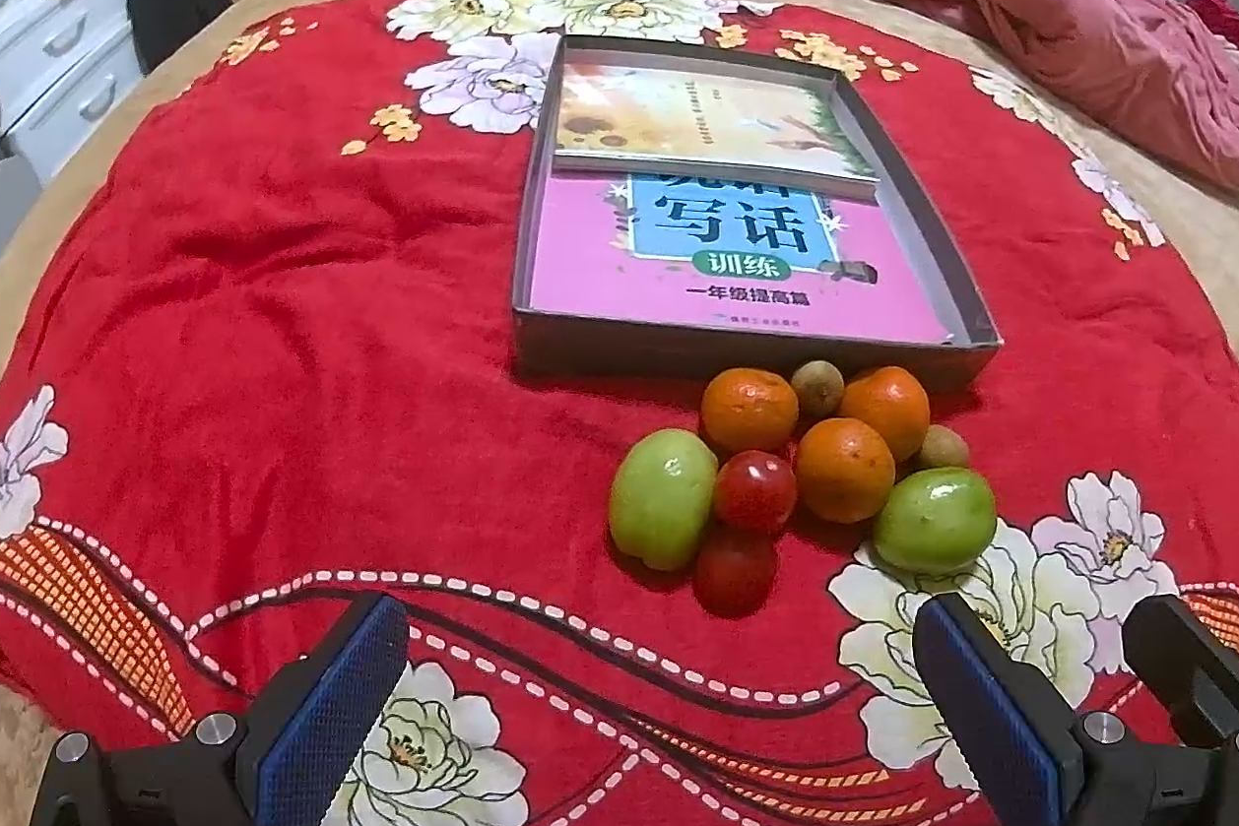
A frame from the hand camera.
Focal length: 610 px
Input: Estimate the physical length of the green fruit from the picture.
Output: 0.052m.
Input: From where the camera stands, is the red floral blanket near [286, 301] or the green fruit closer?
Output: The green fruit.
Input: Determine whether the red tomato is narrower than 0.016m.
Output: No.
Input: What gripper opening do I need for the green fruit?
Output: 0.036m.
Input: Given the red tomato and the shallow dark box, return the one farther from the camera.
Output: The shallow dark box.
